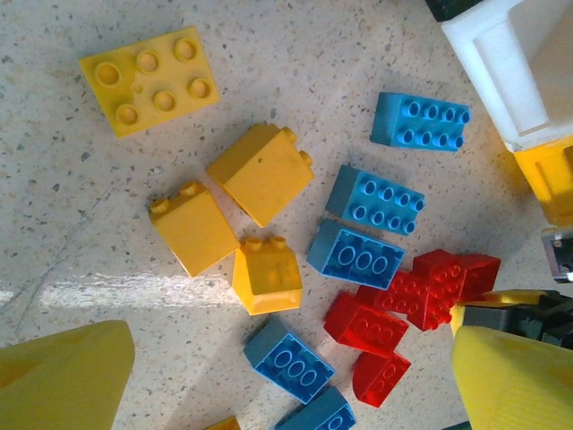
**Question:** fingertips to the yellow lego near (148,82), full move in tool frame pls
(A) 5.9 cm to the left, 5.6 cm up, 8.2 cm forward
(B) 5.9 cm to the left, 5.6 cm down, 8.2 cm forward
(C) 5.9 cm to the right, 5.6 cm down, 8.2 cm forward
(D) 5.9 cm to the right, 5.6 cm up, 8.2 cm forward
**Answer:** (A)

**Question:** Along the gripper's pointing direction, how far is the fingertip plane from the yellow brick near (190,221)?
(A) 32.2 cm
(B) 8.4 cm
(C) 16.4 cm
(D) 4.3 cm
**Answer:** (B)

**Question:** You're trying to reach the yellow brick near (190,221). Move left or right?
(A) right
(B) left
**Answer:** (B)

